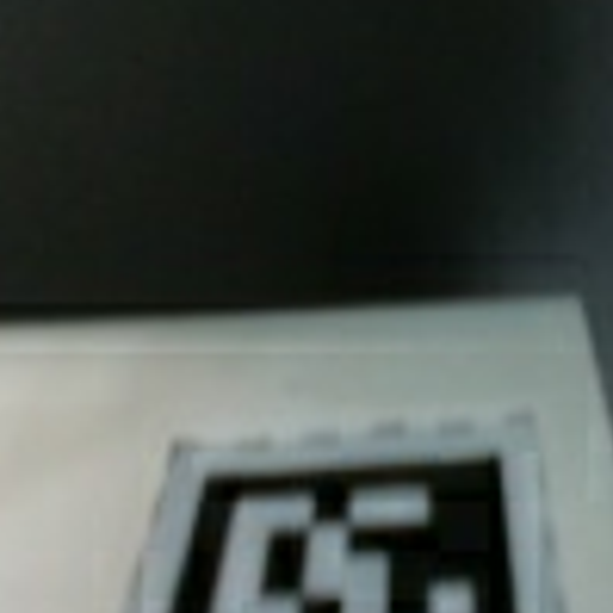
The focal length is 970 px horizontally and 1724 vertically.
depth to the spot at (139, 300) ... 103 millimetres.
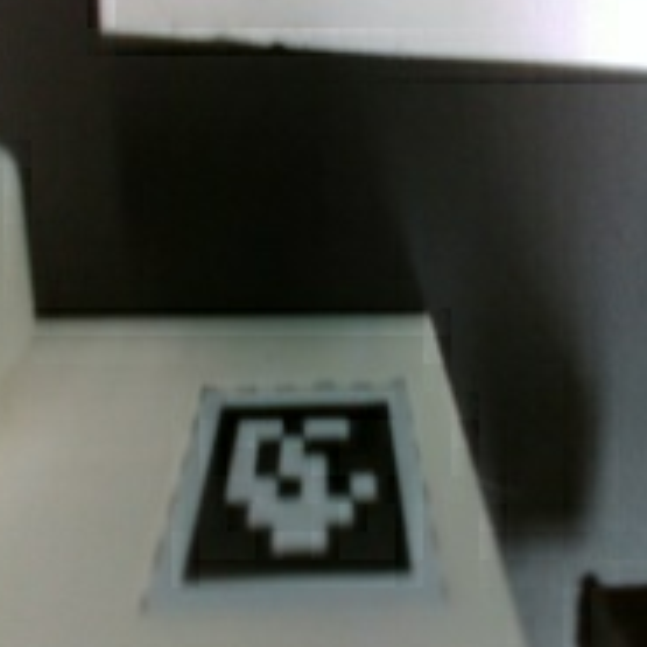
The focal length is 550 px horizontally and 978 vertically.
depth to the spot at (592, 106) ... 75 millimetres.
